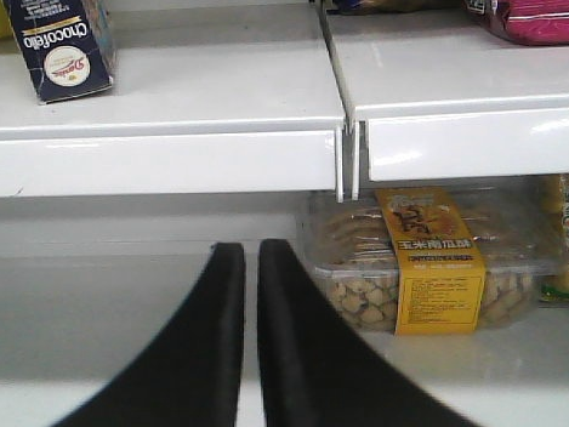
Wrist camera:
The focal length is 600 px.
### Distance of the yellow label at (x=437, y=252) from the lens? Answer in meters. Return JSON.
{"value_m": 0.537}

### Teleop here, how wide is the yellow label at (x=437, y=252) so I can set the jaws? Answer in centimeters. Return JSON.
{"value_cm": 7.1}

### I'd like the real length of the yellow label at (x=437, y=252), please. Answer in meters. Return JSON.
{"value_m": 0.151}

